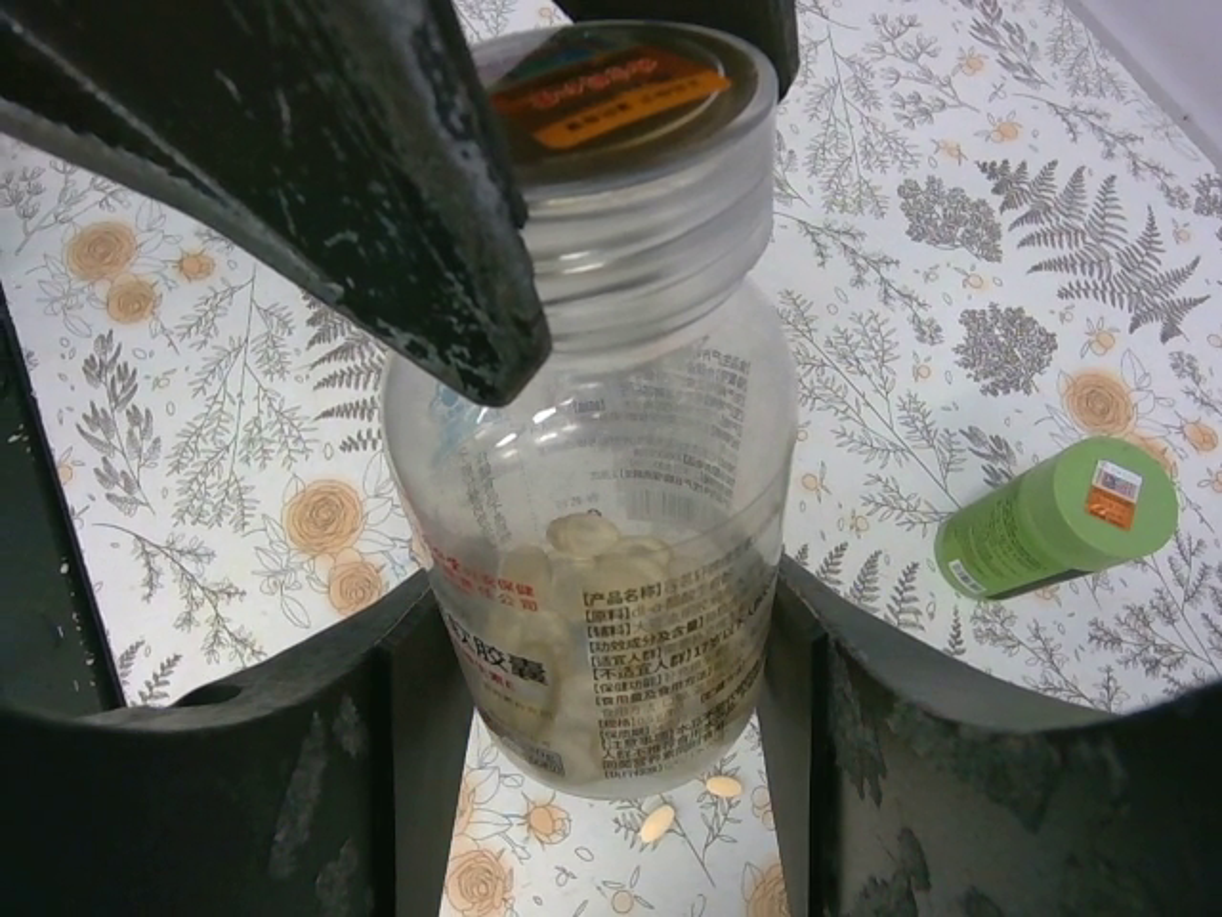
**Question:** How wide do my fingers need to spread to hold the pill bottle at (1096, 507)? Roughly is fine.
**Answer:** 5 centimetres.

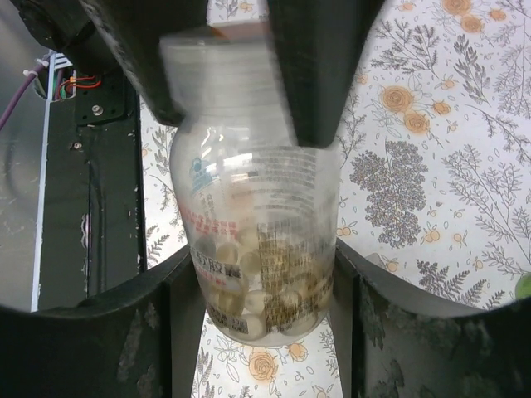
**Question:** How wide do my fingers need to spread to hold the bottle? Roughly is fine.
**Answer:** 4 centimetres.

